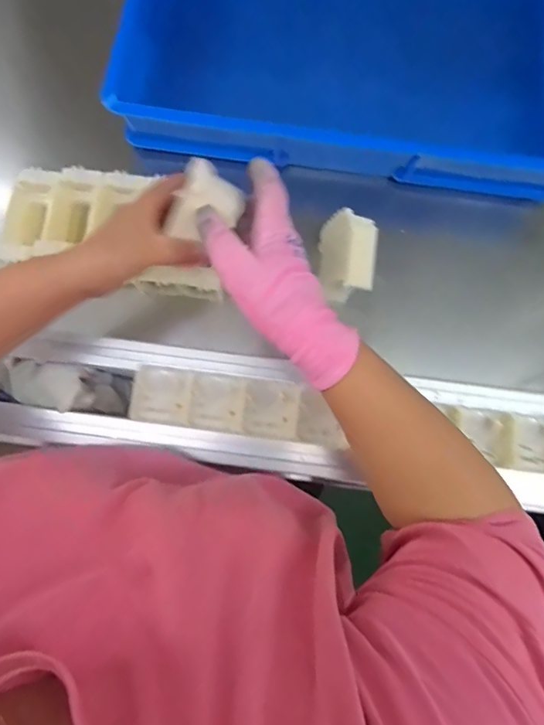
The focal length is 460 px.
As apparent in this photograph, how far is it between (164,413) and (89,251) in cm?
17.1

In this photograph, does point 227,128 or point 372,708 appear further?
point 227,128

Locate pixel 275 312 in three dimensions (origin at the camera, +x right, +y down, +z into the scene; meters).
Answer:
(0.002, -0.034, 0.308)

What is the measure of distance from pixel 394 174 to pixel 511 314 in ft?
1.439

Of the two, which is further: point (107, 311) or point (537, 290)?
point (537, 290)

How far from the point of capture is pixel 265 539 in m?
0.288

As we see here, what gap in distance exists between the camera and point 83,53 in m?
1.266

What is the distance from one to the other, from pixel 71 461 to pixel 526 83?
746mm

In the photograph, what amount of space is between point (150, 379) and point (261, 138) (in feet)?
1.123

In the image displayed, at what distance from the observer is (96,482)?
319mm

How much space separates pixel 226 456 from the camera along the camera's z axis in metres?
0.449

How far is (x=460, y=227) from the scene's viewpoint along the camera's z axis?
71.3 cm

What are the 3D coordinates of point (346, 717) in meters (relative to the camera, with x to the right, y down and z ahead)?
(0.026, 0.125, 0.183)

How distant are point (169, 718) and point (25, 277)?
0.284m

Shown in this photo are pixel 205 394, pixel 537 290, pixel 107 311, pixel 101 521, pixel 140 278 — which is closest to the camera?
pixel 101 521

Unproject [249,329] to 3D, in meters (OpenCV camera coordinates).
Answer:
(-0.035, -0.052, 0.701)

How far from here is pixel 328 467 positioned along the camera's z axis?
1.446 feet

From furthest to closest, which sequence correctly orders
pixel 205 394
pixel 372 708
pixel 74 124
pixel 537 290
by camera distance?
pixel 74 124 > pixel 537 290 > pixel 205 394 > pixel 372 708

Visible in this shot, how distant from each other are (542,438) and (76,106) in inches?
63.07

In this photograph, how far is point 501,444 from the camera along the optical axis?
45.0 cm

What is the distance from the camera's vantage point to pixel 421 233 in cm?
74.0

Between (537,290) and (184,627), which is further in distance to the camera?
(537,290)

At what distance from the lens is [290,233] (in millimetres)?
325
